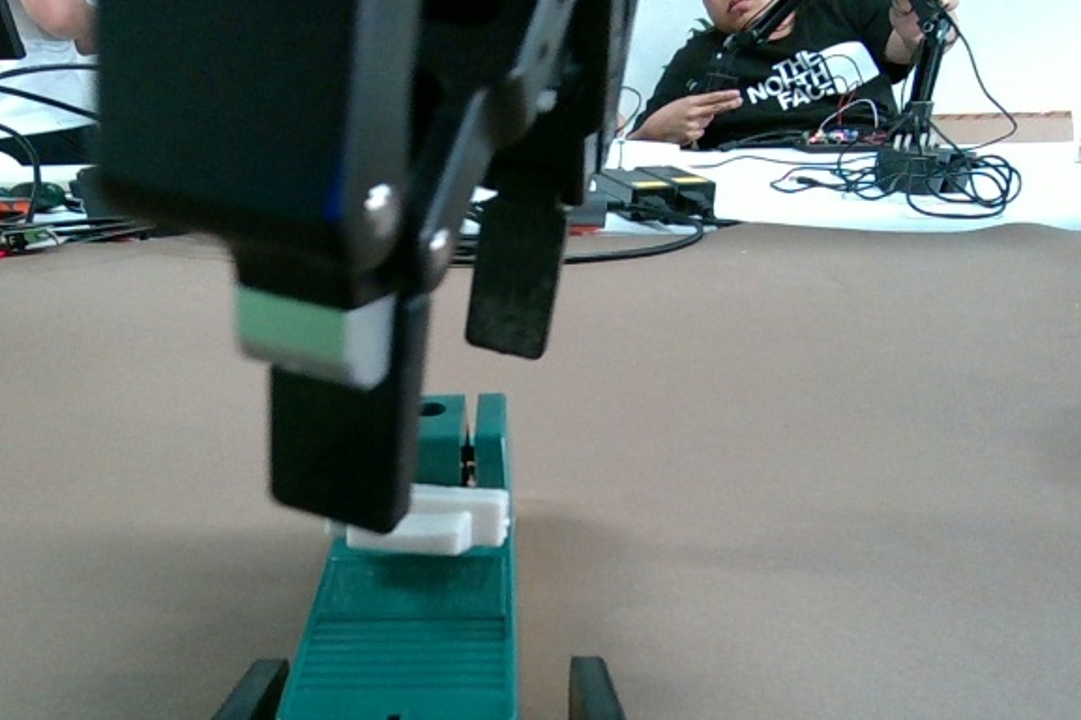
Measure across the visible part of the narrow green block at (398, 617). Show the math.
True span ≈ 4.2 cm
Edge pixels: (307, 620), (515, 615)
Span in pixels = √((515 - 307)² + (620 - 615)²) = 208 px
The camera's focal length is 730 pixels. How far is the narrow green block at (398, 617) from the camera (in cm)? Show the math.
Distance from the camera = focal length · true span / span in pixels = 730 · 4.2 / 208 = 14.7 cm
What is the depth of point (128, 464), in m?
0.27
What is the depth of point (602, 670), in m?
0.15
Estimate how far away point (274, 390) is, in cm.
11.7
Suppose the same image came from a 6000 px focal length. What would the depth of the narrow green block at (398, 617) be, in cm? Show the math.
Distance from the camera = focal length · true span / span in pixels = 6000 · 4.2 / 208 = 121.2 cm
